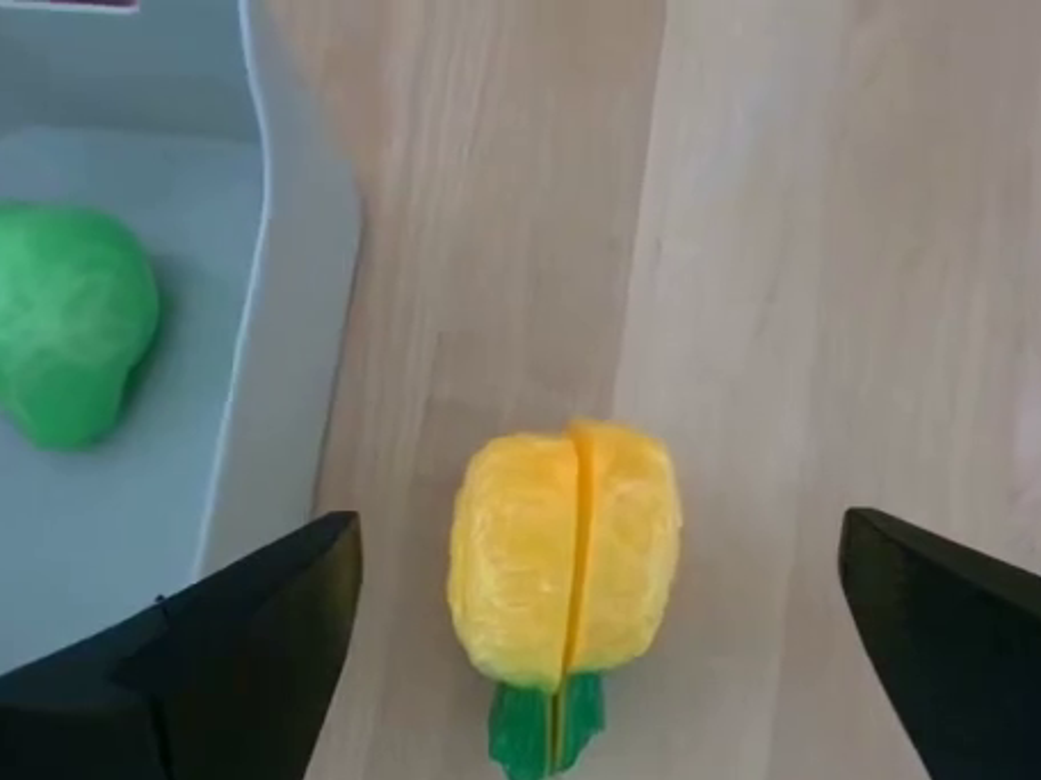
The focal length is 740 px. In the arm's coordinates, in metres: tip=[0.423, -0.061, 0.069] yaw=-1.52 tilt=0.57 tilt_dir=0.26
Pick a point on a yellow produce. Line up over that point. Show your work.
Yellow produce: at (567, 555)
Going straight down, the gripper lands at: (605, 542)
Offset right in the image ≈ -0.007 m
Offset up in the image ≈ -0.003 m
Image right, in the arm's axes = (cos(yaw), sin(yaw)) = (cos(-1.52), sin(-1.52)) = (0.051, -0.999)
Image up, in the arm's axes = (-sin(yaw), cos(yaw)) = (0.999, 0.051)
Move = offset right · image right + offset up · image up = -0.007 · (0.051, -0.999) + (-0.003) · (0.999, 0.051) = (-0.003, 0.007) m
Target = tip + move = (0.423, -0.061) + (-0.003, 0.007) = (0.420, -0.054) m
Length of the move = √((-0.003)² + 0.007²) = 0.008 m
Lined up before the move (within 0.02 m)? 0.008 < 0.02, so yes
